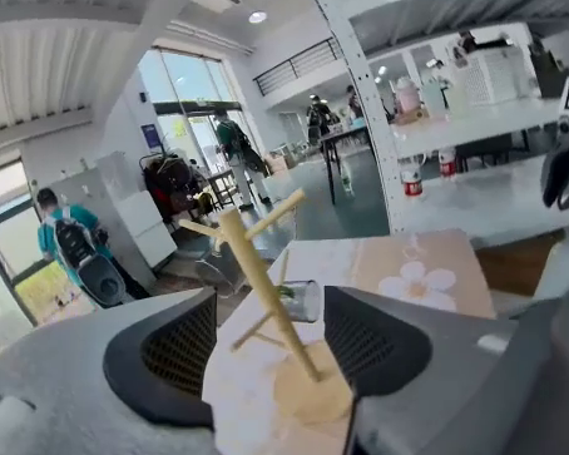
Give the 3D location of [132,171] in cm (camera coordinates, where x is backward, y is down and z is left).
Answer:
(-240.7, -82.4, 242.6)

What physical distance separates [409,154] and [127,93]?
428.9cm

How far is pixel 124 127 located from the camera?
7.489 ft

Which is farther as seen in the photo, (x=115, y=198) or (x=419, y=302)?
(x=115, y=198)

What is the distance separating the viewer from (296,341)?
23.5 cm

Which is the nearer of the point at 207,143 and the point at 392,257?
the point at 392,257

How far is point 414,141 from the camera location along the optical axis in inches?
17.63

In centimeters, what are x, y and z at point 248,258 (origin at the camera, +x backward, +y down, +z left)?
(-17.7, 3.0, 3.3)

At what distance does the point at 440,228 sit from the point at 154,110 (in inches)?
174.46

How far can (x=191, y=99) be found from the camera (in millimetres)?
3738

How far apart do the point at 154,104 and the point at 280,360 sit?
4657mm

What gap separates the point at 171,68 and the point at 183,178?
3.323m

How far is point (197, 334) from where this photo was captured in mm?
74

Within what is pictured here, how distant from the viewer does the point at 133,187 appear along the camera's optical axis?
2249 mm

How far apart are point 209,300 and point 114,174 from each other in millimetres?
3106

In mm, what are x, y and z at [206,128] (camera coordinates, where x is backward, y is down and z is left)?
(-4135, -2470, 1990)

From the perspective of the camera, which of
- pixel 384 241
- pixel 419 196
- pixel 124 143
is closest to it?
pixel 384 241

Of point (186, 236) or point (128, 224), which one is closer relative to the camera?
point (128, 224)

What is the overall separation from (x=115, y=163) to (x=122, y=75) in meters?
1.229

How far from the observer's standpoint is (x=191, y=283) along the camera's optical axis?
1.917 metres

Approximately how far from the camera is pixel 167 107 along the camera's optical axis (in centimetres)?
319.4

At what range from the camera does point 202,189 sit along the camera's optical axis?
347.3cm

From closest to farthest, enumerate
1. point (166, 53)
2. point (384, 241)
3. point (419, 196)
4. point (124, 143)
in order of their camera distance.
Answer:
1. point (384, 241)
2. point (419, 196)
3. point (124, 143)
4. point (166, 53)
